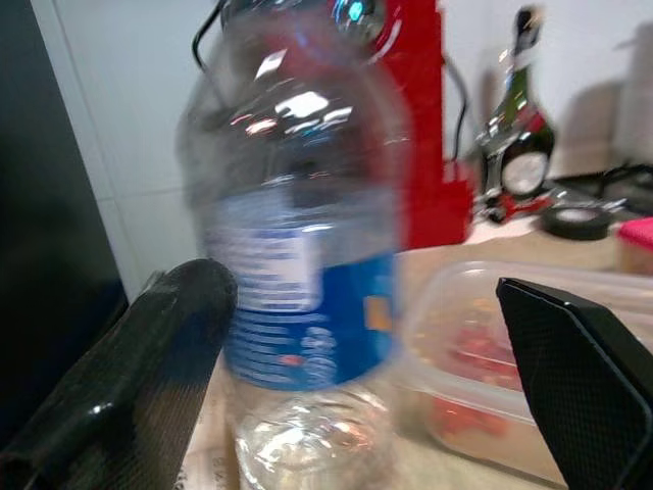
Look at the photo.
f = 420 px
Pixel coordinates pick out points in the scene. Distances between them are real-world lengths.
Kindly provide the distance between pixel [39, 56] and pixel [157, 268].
30.4 cm

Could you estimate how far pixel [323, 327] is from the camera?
11.4 cm

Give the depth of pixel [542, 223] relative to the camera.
52.5 cm

